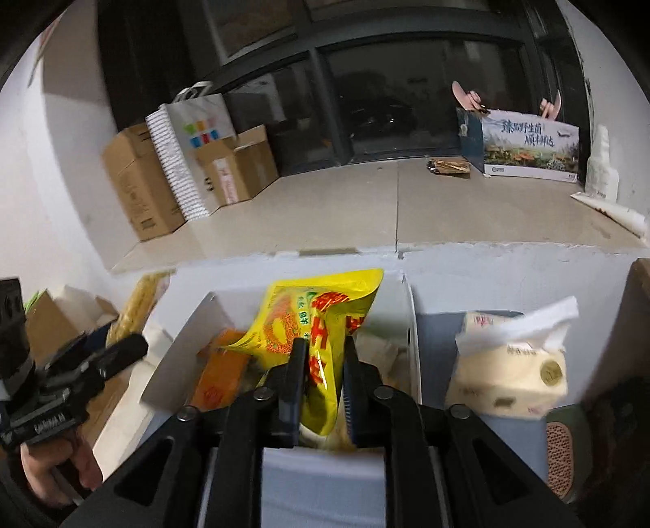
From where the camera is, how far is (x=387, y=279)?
289 mm

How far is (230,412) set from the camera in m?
0.064

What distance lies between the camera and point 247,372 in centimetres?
28.2

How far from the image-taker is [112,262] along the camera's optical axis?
2.174 ft

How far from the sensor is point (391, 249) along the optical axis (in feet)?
1.034

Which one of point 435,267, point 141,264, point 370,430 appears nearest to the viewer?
point 370,430

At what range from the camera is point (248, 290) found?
0.344m

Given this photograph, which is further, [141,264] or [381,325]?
[141,264]

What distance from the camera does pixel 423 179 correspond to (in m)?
0.491

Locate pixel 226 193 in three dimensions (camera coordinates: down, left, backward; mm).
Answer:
(-271, 291, -700)

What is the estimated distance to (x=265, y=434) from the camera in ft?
0.202

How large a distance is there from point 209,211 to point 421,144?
705 mm

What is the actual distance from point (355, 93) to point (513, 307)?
736mm

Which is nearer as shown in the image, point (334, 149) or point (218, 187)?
point (218, 187)

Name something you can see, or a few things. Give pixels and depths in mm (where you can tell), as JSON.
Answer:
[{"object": "paper bag", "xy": [195, 134], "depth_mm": 619}, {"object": "tissue pack", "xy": [508, 373], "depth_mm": 177}, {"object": "yellow pouch", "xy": [320, 308]}]

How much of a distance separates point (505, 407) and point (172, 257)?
2.189 feet

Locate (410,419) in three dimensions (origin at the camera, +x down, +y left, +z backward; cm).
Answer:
(4.0, -2.6, -6.0)

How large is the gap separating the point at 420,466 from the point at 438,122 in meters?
0.843
